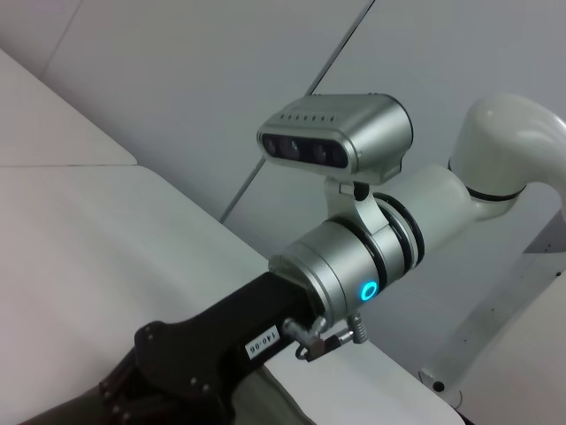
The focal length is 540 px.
Operator: Which lies at a shorter distance from the camera: point (265, 178) or point (443, 386)?
Robot: point (265, 178)
Operator: Is the separation between point (74, 206) and the camera under 0.3 meters?
Robot: no
Operator: If you stretched a string from point (293, 67) straight to point (265, 178), how long would it be in m?
Robot: ~0.171 meters
Operator: I'd like the distance from the camera to point (293, 67). Use m.
Robot: ~0.807 meters
Operator: Distance of point (251, 222) from the lens in m?
Robot: ~0.853 meters
Operator: Calculate the distance from point (251, 222) to point (214, 51). Use m.
Robot: ~0.270 meters
Operator: How far away from the viewer does point (214, 51) sit in m?
Robot: ~0.833 meters
